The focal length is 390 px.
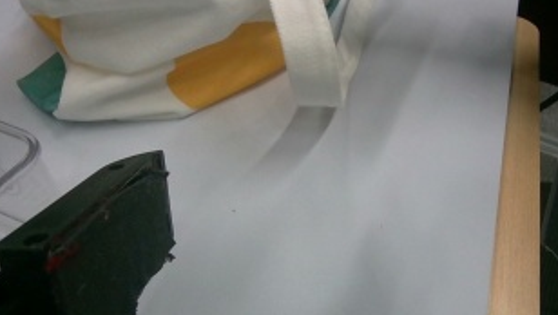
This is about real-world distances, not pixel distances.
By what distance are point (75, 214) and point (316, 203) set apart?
15.7 centimetres

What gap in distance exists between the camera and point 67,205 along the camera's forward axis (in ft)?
0.226

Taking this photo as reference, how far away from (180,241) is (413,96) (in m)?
0.189

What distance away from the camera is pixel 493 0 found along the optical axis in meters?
0.396

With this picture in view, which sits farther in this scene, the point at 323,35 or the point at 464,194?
the point at 464,194

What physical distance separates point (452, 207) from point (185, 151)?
0.156 m

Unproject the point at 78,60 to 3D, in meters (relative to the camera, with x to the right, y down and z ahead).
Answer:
(-0.105, -0.052, 0.220)

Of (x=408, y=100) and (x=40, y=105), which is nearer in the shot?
(x=40, y=105)

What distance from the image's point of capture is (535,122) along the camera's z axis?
0.897 ft

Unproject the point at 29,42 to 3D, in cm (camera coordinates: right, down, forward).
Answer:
(-17.6, -8.2, 29.9)

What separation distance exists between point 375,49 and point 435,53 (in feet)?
0.171

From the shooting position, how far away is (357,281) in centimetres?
18.3

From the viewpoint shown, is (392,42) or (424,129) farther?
(392,42)

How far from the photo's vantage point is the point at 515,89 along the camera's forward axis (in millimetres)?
299

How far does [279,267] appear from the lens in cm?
18.8

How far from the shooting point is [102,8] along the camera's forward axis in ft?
0.613

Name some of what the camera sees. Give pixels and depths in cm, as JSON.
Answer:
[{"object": "loose strap", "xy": [303, 38], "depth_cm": 17.5}]

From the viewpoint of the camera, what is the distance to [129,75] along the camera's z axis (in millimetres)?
222
